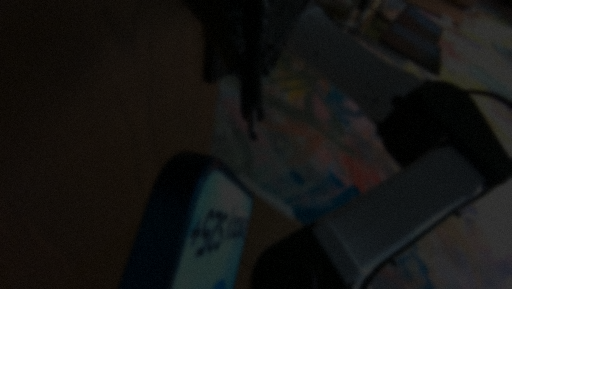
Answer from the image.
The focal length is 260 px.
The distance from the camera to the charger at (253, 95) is 7.8 cm.
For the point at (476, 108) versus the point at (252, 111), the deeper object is the point at (476, 108).
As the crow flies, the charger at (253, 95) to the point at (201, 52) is 47.8 cm.
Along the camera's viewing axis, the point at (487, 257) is 85.4 cm out.
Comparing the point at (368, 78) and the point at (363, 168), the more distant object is the point at (363, 168).
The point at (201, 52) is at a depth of 51.1 cm.
